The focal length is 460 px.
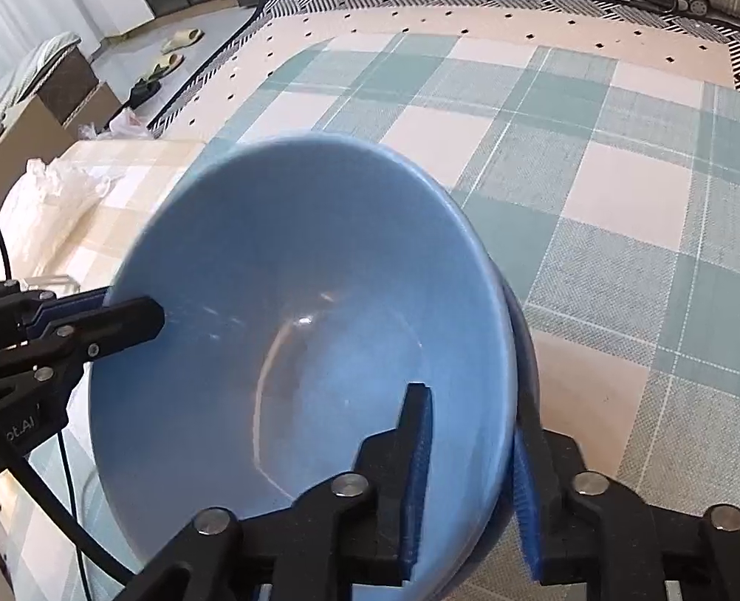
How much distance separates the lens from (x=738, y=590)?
0.040 metres

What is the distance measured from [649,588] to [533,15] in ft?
5.060

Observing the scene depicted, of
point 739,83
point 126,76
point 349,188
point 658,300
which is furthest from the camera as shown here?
point 126,76

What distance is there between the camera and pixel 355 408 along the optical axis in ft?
0.627

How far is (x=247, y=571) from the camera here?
69mm

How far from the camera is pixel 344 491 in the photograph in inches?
3.04

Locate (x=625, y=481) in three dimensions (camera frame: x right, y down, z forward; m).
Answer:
(0.123, 0.093, 0.187)

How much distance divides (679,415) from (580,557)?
184 mm

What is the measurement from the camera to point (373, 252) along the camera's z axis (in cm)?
18.1

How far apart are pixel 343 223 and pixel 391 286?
32mm

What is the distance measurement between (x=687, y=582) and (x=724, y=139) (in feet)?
1.131

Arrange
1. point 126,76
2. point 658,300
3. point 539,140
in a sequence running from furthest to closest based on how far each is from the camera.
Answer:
1. point 126,76
2. point 539,140
3. point 658,300

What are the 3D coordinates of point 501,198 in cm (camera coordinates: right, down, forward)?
(8.8, -7.0, 29.2)

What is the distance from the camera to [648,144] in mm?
274

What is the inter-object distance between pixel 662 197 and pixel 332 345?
0.233 meters

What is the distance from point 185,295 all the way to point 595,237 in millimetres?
238

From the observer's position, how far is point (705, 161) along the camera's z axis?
0.825ft

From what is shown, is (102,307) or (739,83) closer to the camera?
(102,307)

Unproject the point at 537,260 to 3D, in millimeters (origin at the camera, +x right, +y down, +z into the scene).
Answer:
(101, -24, 262)

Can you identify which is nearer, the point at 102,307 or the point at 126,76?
the point at 102,307

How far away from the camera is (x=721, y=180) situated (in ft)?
0.790

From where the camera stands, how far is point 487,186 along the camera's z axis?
300 millimetres

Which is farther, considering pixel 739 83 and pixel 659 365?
pixel 739 83
